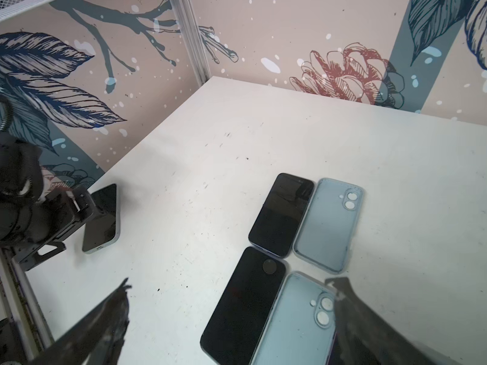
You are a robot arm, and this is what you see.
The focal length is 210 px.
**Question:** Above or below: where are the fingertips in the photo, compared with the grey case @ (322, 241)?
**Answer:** below

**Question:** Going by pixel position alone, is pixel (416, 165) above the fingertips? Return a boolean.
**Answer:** true

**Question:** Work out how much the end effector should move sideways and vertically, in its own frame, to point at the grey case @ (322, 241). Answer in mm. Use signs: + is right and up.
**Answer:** [148, -142]

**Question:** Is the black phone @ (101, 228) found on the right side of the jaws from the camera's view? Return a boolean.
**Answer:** false

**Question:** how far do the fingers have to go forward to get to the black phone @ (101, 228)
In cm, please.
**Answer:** 27.8

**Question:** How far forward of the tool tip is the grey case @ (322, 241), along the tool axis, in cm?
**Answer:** 18.7

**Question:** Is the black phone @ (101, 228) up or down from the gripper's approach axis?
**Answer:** down

